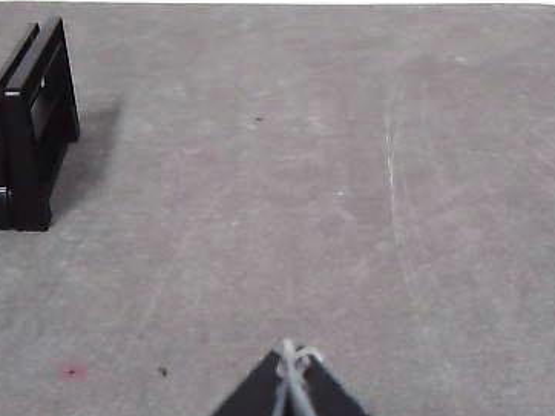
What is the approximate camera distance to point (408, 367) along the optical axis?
11.31 inches

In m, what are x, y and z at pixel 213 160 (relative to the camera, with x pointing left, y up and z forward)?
(0.040, 0.030, 0.439)

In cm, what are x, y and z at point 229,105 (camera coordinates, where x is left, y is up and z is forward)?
(3.5, 7.6, 51.2)

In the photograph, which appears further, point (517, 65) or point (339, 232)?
point (517, 65)

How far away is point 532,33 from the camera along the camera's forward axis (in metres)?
0.68

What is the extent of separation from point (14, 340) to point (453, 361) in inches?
7.36

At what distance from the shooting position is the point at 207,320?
310 mm

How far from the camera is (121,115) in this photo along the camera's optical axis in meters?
0.49

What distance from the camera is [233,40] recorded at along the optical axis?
63.4cm

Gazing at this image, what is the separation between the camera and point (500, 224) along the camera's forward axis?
38.2 cm

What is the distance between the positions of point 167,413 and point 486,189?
244mm

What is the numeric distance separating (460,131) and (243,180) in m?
0.17

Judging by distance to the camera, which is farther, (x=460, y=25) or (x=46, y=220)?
(x=460, y=25)

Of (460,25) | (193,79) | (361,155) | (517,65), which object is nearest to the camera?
(361,155)

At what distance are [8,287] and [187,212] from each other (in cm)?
10.3

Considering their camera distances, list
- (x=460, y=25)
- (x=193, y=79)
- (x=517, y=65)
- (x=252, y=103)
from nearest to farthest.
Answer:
(x=252, y=103) → (x=193, y=79) → (x=517, y=65) → (x=460, y=25)

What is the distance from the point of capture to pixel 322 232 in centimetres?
37.3

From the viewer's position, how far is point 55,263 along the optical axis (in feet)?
1.12

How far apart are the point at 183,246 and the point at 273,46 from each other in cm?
31.2

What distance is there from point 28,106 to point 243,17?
1.269 feet

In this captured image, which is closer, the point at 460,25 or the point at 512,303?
the point at 512,303

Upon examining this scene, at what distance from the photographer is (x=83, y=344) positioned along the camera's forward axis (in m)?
0.29

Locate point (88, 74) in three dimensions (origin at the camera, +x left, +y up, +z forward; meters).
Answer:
(0.149, 0.105, 0.555)
